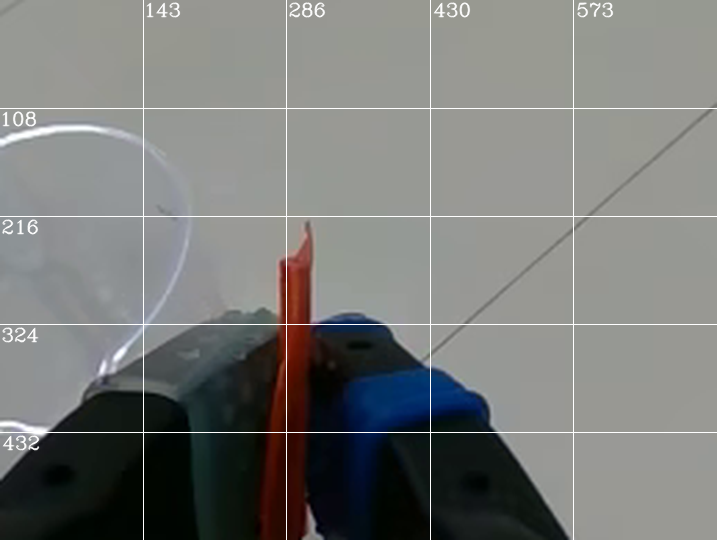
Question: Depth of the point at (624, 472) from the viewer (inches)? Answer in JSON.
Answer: {"result_in": 11.1}

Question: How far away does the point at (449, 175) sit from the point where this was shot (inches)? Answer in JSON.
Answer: {"result_in": 14.0}

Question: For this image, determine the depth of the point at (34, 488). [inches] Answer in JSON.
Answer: {"result_in": 3.5}

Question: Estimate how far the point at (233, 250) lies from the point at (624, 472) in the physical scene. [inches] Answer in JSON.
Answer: {"result_in": 5.7}

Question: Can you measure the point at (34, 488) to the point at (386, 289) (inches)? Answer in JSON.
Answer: {"result_in": 9.8}

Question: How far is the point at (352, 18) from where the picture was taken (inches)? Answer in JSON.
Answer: {"result_in": 16.3}

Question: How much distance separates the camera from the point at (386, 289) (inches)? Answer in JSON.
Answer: {"result_in": 13.2}

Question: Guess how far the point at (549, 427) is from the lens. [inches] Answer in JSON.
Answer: {"result_in": 11.6}

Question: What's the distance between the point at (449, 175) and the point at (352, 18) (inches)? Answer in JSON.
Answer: {"result_in": 3.6}

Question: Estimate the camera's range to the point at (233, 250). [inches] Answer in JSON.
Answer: {"result_in": 14.0}

